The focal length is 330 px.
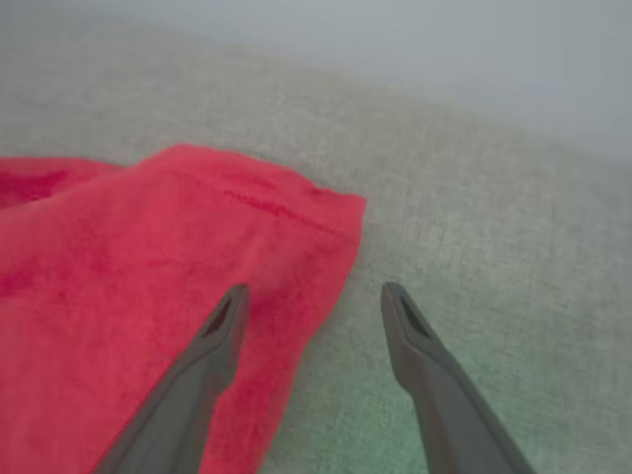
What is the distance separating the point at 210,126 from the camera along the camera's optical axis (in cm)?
16.3

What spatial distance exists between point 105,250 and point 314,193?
0.088 metres

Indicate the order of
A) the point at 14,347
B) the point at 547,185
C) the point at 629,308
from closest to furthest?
the point at 14,347 → the point at 629,308 → the point at 547,185

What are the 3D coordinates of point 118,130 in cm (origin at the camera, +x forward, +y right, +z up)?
(15.8, -9.9, 5.3)

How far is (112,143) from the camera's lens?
15.5cm

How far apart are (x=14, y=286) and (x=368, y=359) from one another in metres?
0.138

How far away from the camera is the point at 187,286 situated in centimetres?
12.1

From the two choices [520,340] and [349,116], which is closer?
[520,340]

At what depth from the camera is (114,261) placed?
0.404ft

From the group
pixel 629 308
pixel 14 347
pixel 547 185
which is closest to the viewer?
pixel 14 347

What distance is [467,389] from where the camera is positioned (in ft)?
0.228

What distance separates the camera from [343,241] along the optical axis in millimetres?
138

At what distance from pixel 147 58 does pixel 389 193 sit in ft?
0.515

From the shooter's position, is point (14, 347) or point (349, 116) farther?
point (349, 116)

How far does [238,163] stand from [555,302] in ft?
0.483

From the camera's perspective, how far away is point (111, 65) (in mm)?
176

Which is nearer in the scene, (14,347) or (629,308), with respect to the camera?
(14,347)

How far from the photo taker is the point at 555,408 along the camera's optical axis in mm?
122

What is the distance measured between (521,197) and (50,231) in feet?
0.662

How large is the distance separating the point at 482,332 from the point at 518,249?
1.61 inches

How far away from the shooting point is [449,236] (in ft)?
0.474

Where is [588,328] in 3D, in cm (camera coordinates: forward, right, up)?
(13.2, 11.1, -3.7)

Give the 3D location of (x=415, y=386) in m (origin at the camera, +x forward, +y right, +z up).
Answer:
(0.078, 0.024, -0.036)
